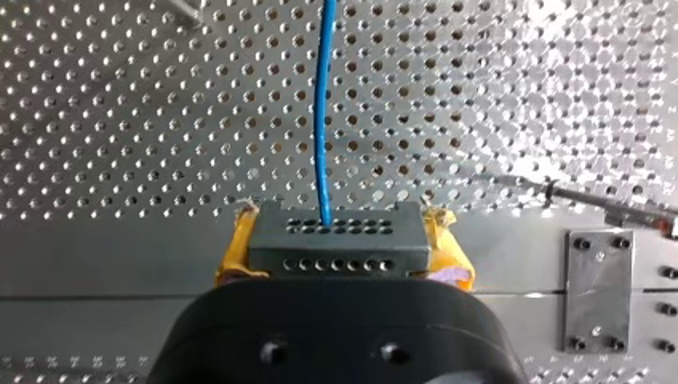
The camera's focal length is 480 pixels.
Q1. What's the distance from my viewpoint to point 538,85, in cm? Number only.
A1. 38

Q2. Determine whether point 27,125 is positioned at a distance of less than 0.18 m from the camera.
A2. Nope.

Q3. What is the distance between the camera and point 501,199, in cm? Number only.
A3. 39

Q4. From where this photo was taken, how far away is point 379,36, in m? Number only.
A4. 0.38

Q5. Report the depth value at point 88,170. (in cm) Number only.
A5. 41

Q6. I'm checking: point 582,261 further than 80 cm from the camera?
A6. Nope.

